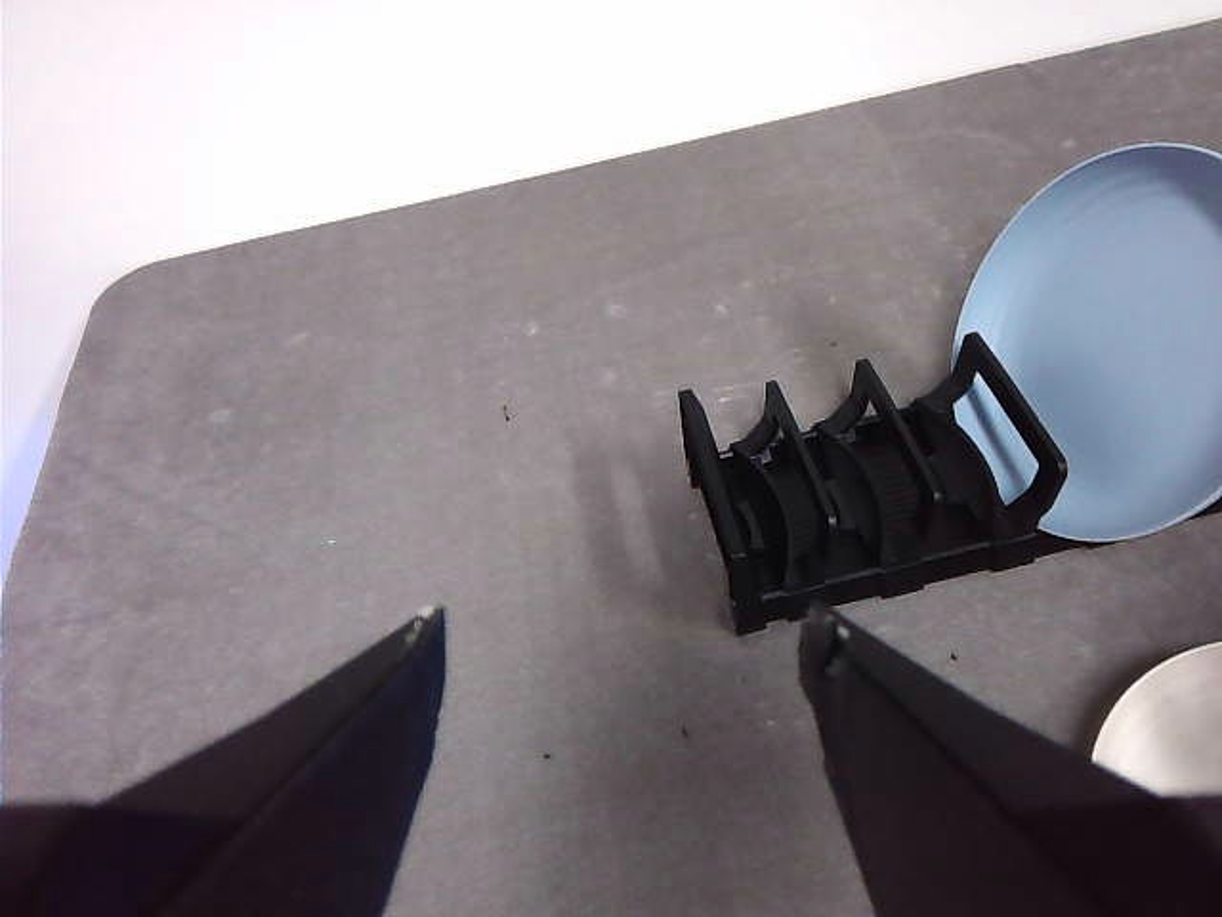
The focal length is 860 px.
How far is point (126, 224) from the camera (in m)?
0.767
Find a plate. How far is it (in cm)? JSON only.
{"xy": [1093, 300], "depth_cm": 47.7}
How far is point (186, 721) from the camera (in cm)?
49.7
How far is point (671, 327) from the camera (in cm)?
65.5
